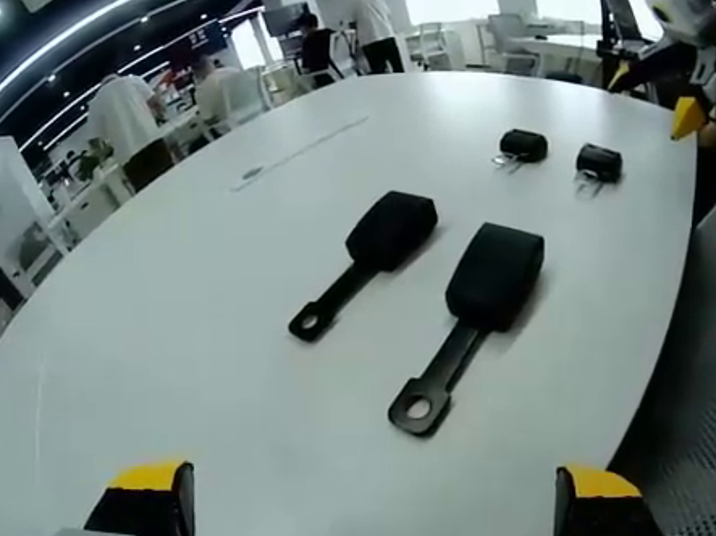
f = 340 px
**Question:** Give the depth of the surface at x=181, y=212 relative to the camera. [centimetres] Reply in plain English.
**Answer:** From where the picture was taken, the surface at x=181, y=212 is about 54.7 cm away.

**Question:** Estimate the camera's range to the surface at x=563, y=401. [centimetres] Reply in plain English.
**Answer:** The distance from the camera to the surface at x=563, y=401 is 16.3 cm.

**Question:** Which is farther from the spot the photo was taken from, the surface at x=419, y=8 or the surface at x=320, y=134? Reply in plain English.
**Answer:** Between the surface at x=419, y=8 and the surface at x=320, y=134, the greater distance from the camera belongs to the surface at x=419, y=8.

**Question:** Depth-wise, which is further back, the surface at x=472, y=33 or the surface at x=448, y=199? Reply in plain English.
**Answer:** Between the surface at x=472, y=33 and the surface at x=448, y=199, the more distant from the lens is the surface at x=472, y=33.

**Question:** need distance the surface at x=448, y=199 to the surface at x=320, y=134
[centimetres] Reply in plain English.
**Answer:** The actual distance between the surface at x=448, y=199 and the surface at x=320, y=134 is close to 36.8 cm.

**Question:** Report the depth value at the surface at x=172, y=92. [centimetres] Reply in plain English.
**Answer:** In this image, the depth of the surface at x=172, y=92 is roughly 324.0 cm.

